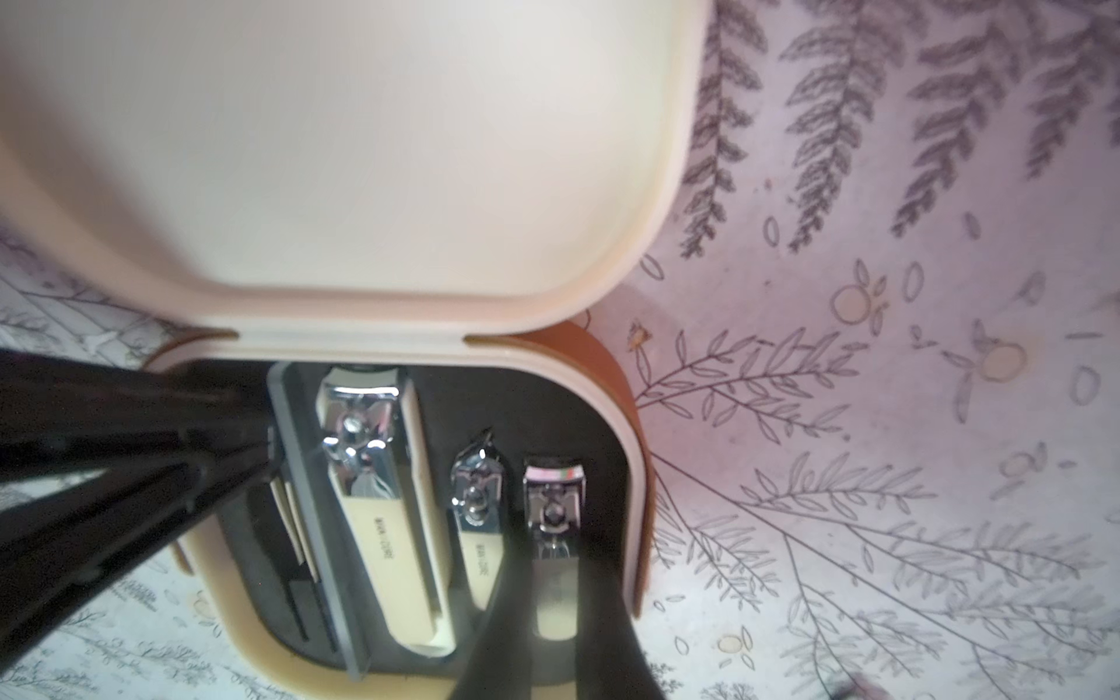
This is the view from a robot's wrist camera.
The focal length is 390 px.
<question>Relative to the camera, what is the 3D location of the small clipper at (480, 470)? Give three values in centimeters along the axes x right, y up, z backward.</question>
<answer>-1.6, -2.6, -8.8</answer>
